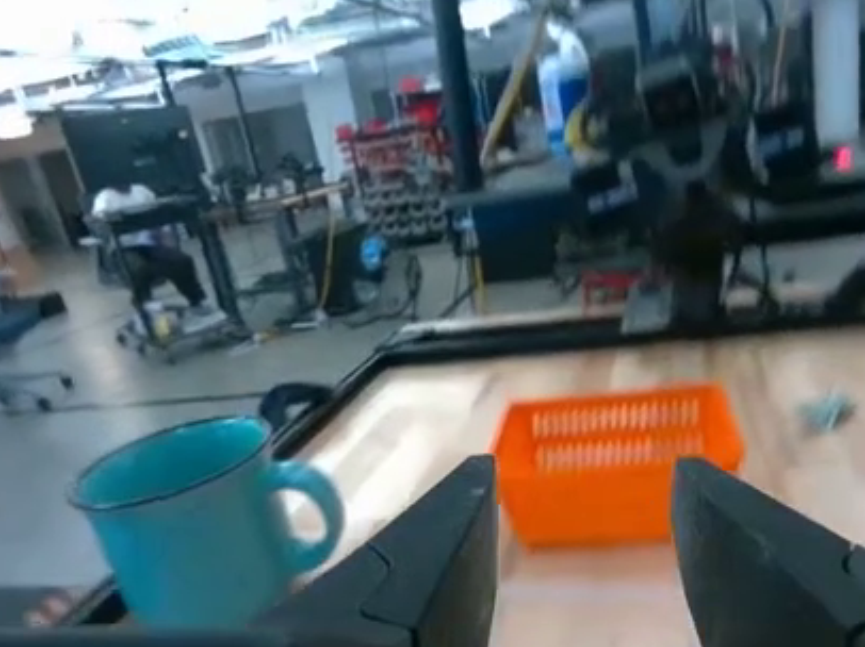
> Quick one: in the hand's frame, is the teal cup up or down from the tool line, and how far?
down 17.0 cm
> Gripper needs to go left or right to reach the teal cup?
left
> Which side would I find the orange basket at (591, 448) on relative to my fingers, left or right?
right
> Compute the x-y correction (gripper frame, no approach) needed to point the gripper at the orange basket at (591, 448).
right 3.0 cm / down 13.5 cm
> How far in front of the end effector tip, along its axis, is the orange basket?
about 28.3 cm
